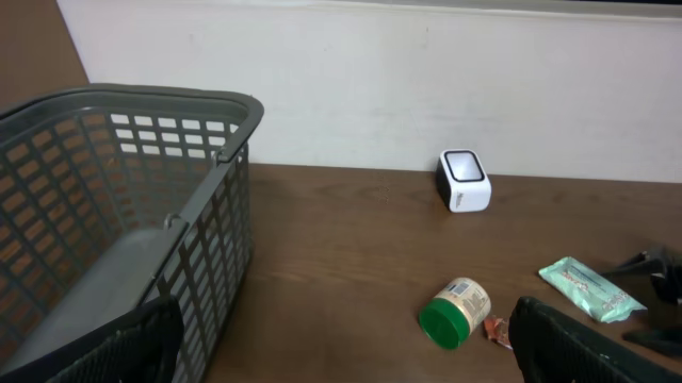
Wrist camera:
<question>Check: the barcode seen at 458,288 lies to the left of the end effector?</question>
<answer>No</answer>
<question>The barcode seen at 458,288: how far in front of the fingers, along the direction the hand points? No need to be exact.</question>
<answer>0.31 m</answer>
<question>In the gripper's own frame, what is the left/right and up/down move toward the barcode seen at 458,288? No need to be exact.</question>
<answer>Right 0.16 m / down 0.26 m</answer>
